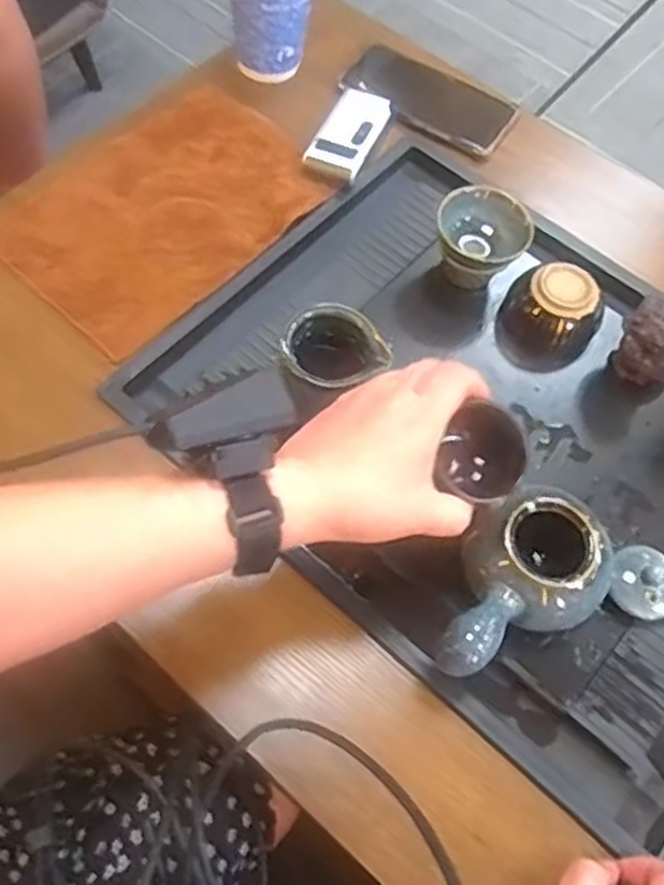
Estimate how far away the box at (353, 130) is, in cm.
68.1
